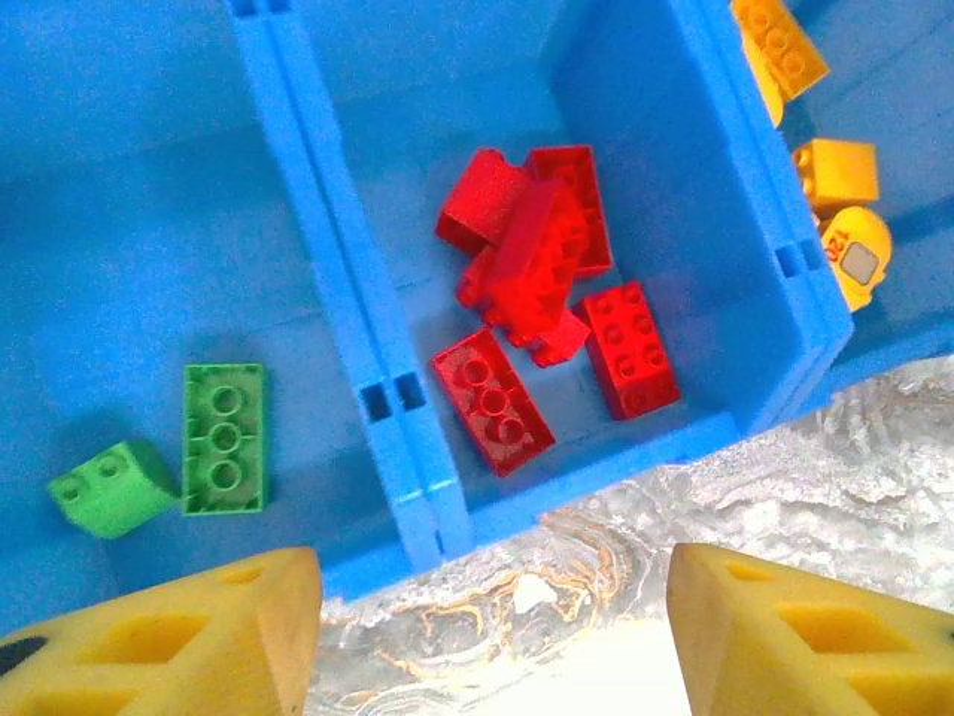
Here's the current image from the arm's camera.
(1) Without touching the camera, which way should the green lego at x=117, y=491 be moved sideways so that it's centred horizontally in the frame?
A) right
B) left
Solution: A
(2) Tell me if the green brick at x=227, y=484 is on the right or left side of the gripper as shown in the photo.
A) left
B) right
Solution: A
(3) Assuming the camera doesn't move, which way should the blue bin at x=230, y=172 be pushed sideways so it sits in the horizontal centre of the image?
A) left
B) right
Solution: B
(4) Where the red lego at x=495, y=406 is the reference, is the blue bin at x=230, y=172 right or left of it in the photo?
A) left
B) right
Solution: A
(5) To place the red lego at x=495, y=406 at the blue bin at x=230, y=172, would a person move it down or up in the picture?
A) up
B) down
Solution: A
